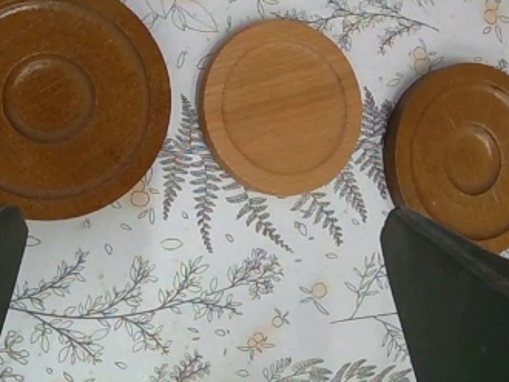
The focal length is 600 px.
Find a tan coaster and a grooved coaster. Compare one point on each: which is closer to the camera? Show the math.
Tan coaster: pixel (283, 107), depth: about 30.4 cm
Grooved coaster: pixel (47, 97), depth: about 26.7 cm
Compare the depths: 26.7 < 30.4
Closer: grooved coaster
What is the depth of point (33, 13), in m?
0.265
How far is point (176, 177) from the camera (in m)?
0.291
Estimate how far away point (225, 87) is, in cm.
29.6
